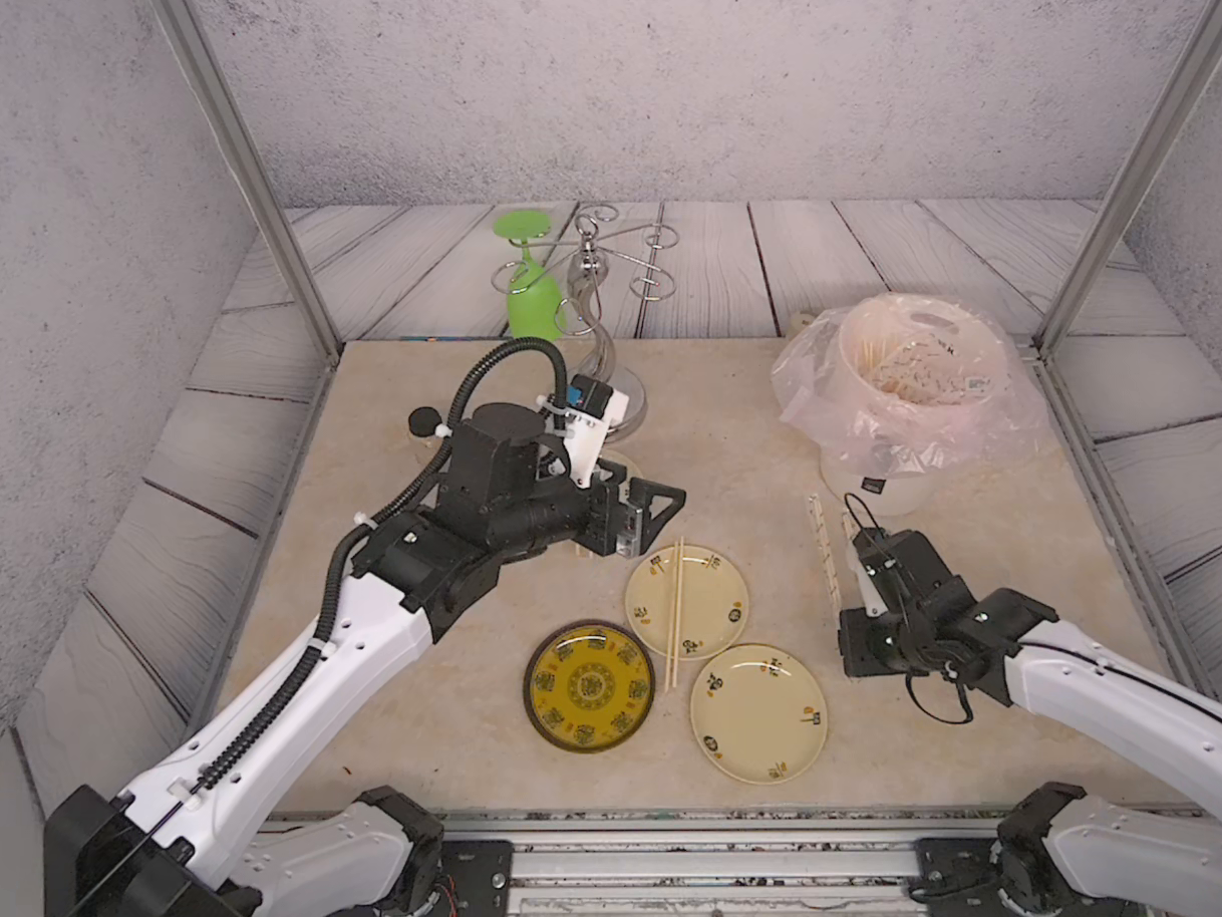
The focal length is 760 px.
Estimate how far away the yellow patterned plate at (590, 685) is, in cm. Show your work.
Endpoints: (590, 619), (590, 751)
Physical span ≈ 14.5 cm
Span in pixels = 751 - 619 = 132 px
Distance = focal length × physical span / span in pixels = 760 × 14.5 / 132 = 83.5 cm
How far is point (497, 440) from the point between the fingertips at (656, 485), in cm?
22.5
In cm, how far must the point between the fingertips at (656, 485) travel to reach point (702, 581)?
26.3
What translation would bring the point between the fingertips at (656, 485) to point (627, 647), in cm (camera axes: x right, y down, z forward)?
-3.3, 21.1, 16.4
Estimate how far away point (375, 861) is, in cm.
60.4
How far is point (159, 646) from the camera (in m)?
0.838
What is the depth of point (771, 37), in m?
0.907
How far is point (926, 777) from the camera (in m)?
0.812
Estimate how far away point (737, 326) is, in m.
1.254
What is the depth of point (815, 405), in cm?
88.8
